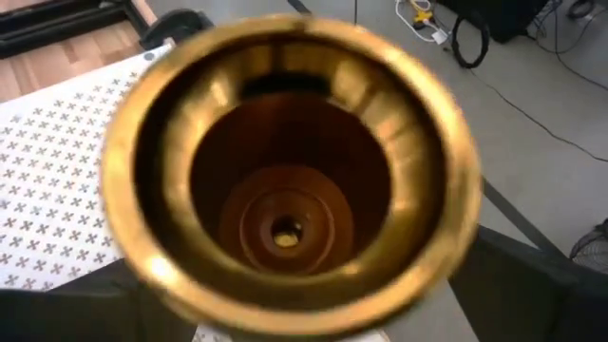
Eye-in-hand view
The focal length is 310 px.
Could you work out the distance between the surface at (503,78) and the surface at (69,115)? (in cm) Answer in a sentence.
Answer: From the surface at (503,78) to the surface at (69,115) it is 205.7 cm.
Tell which is farther away: the surface at (503,78) or the surface at (36,171). Answer in a sentence.
Answer: Between the surface at (36,171) and the surface at (503,78), the one that lies farther from the camera is the surface at (503,78).
I'd like the distance from the camera to the surface at (69,115). (in cm) Answer in a sentence.
Answer: Relative to the camera, the surface at (69,115) sits at a depth of 25.4 cm.
Which is further off, the surface at (41,272) or the surface at (116,28)? Answer in a sentence.
Answer: Looking at the surface at (41,272) and the surface at (116,28), the one further back is the surface at (116,28).
Give me the range from the camera to the surface at (526,182). (in cm) Answer in a sentence.
Answer: The estimated depth of the surface at (526,182) from the camera is 142.2 cm.
depth from camera for the surface at (519,239)
(in cm) Answer in a sentence.
Answer: The z-distance from the camera to the surface at (519,239) is 129.1 cm.
how far away is the surface at (41,272) from the surface at (36,171)
(in cm) Answer in a sentence.
Answer: The estimated distance from the surface at (41,272) to the surface at (36,171) is 7.9 cm.
